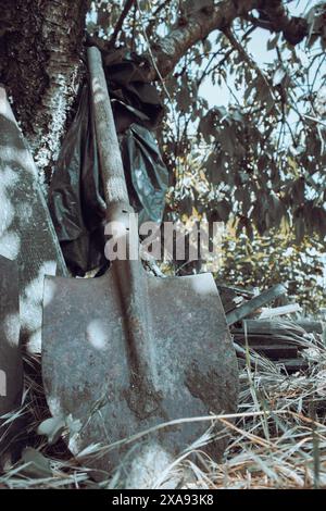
Q1. Depth-wise, the shovel at 134,345 or the black plastic tarp at 86,173: which comes first?
A1. shovel

Q2. Depth ordering question: the surface at 223,403 in front of the wooden shovel handle at 107,134 relative to the camera? (yes/no)
A2. yes

Q3. What's the z-distance of the surface at 132,124 from the camera in meters? Number only.
A3. 1.98

Q4. How far away does the surface at 86,335 sit from the point where this was shot in meters? Number only.
A4. 1.43

Q5. Depth to the surface at 315,388, please. (in meters) Number only.
A5. 1.51

Q6. Distance between the wooden shovel handle at 107,134 and the shovel at 134,345 please
(in meters) Number only.
A6. 0.55

Q7. How far do you reckon the surface at 86,335 is from the black plastic tarp at 86,173 in meters? Number only.
A7. 0.53

